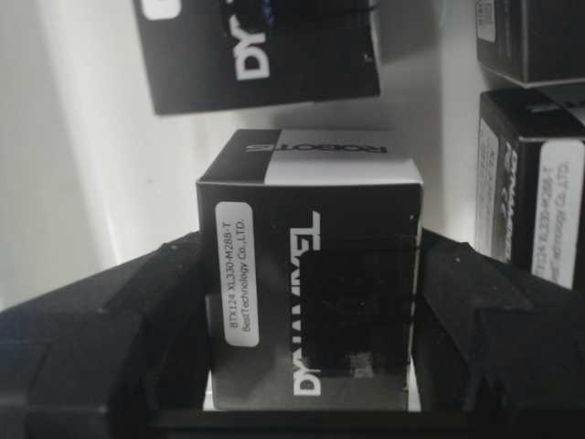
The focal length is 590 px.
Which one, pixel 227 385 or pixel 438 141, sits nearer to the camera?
pixel 227 385

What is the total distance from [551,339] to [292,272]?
5.9 cm

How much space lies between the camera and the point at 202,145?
7.12 inches

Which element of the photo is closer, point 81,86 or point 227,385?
point 227,385

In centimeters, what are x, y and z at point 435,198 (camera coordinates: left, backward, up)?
(-4.4, -17.9, 0.9)

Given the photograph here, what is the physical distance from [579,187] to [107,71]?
0.433ft

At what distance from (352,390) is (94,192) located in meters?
0.10

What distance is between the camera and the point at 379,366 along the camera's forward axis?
13.6cm

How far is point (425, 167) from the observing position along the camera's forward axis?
0.579 ft

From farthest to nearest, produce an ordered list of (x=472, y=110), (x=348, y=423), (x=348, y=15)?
(x=472, y=110) → (x=348, y=15) → (x=348, y=423)

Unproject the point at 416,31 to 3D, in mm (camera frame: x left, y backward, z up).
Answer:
(-35, -163, 54)

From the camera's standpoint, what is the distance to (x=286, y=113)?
6.88 inches

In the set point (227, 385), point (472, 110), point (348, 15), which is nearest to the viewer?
point (348, 15)

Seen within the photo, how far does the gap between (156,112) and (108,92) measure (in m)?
0.05

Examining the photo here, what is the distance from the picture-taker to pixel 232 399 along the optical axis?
144 millimetres

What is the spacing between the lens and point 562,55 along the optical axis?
0.380 ft

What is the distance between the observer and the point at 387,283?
0.420ft

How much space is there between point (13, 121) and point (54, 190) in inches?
0.95

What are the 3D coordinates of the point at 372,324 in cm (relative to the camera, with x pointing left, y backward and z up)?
(-1.9, -13.2, -2.1)

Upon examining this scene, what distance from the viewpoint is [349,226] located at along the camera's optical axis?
0.12m

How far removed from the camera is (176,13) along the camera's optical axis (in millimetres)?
124

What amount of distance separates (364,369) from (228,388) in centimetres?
3.3

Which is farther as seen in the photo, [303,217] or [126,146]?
[126,146]
